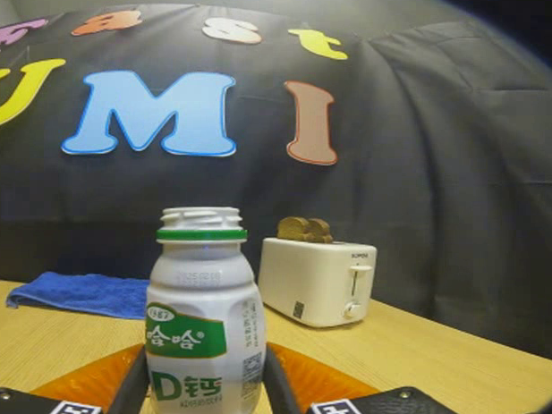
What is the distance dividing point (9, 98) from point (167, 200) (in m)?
0.489

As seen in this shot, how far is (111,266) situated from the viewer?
49.7cm

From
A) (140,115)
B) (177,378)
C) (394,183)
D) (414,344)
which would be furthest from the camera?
(394,183)

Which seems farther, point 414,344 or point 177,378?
point 414,344

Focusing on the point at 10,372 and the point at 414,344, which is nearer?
the point at 10,372

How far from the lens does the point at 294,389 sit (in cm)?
9.3

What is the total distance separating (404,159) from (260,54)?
48.1cm

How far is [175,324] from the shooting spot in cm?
10.2

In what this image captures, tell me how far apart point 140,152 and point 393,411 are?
589mm

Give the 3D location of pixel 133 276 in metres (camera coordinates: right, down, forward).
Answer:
(-0.275, 0.149, 0.510)

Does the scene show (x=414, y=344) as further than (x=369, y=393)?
Yes

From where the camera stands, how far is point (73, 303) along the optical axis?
13.24 inches

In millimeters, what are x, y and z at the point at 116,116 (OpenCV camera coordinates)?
(-304, -229, 519)

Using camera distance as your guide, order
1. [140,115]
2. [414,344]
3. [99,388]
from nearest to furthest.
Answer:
1. [99,388]
2. [414,344]
3. [140,115]

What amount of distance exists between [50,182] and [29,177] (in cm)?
5.3

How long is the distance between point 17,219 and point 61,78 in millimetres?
380

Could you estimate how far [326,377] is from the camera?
101 mm

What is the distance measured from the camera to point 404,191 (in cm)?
76.2

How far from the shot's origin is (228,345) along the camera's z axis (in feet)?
0.348

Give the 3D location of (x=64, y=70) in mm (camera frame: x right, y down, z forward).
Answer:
(-431, -398, 482)

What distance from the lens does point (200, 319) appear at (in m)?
0.103

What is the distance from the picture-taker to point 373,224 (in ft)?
2.356

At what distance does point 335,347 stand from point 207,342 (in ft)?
0.974
